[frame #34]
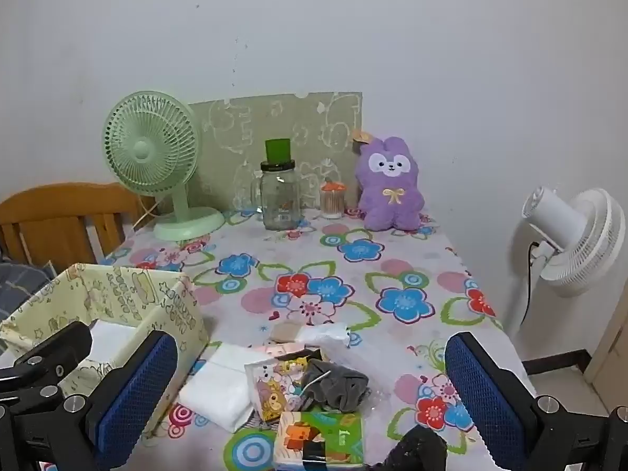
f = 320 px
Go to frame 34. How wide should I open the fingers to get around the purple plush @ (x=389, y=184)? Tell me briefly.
The width of the purple plush @ (x=389, y=184) is 0.125 m.

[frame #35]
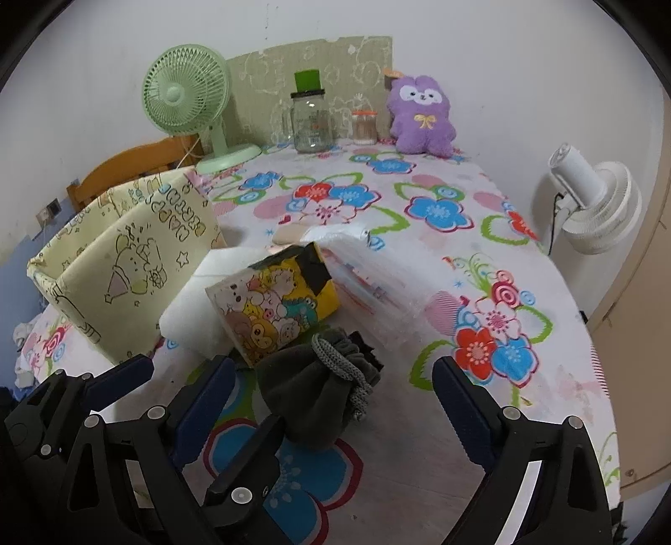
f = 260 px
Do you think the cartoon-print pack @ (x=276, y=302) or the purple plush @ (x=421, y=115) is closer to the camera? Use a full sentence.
In the depth comparison of the cartoon-print pack @ (x=276, y=302) and the purple plush @ (x=421, y=115), the closer one is the cartoon-print pack.

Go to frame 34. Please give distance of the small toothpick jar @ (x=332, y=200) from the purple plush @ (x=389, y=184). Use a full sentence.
The direct distance between the small toothpick jar @ (x=332, y=200) and the purple plush @ (x=389, y=184) works out to 0.134 m.

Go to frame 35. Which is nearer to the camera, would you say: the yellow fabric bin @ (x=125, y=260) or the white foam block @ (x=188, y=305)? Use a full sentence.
Of the yellow fabric bin @ (x=125, y=260) and the white foam block @ (x=188, y=305), the lower depth value goes to the yellow fabric bin.

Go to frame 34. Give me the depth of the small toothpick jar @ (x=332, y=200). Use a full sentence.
Relative to the camera, the small toothpick jar @ (x=332, y=200) sits at a depth of 0.711 m.

